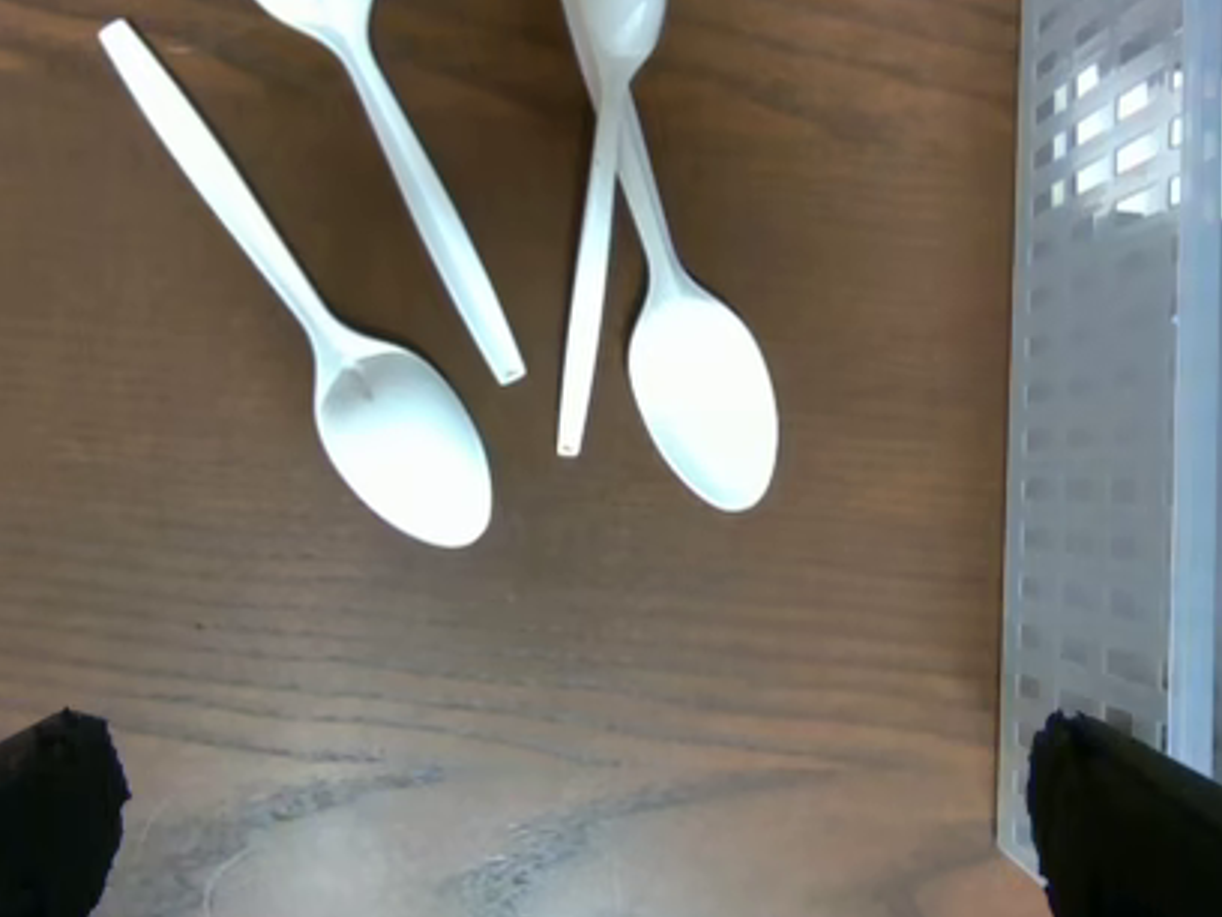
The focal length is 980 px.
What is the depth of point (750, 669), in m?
0.27
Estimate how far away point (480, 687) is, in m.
0.26
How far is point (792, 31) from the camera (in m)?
0.28
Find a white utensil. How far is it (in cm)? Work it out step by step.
Position in the image: (399, 439)
Edge pixels: (123, 23), (469, 541)
Size in pixels = √((469 - 123)² + (541 - 23)²) = 623 px
True size ≈ 16.8 cm
Distance from the camera = focal length · true size / size in pixels = 980 · 16.8 / 623 = 26.4 cm
